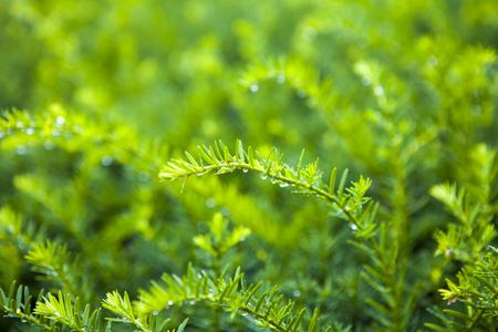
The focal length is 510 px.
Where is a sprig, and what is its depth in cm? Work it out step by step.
Pixel: (281, 178)
Edge pixels: (170, 161), (374, 205)
Size in the image = √((374 - 170)² + (205 - 161)²) = 209 px
Physical size ≈ 14.0 cm
Distance from the camera = focal length × physical size / size in the image = 510 × 14.0 / 209 = 34.2 cm
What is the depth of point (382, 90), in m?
0.467
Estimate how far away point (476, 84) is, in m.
0.462
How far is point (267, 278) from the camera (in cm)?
43.8
